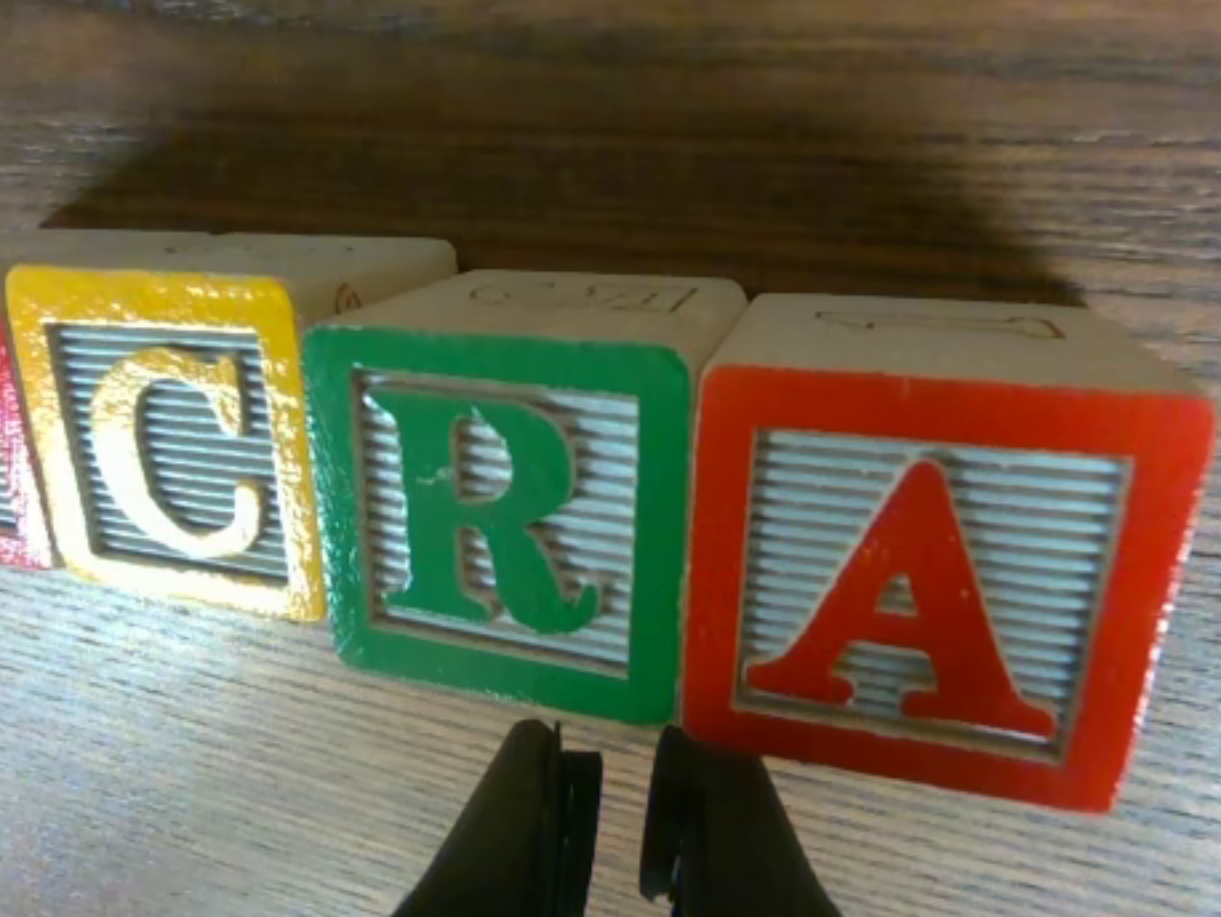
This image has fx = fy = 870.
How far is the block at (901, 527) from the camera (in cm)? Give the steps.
Actual size ≈ 3.0 cm
Opposite edges: (696, 489), (1173, 578)
Size in the image = √((1173 - 696)² + (578 - 489)²) = 485 px
Depth = focal length × actual size / size in the image = 870 × 3.0 / 485 = 5.4 cm
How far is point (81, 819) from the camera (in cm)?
14.8
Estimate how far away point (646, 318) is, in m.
0.067
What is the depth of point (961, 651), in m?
0.059
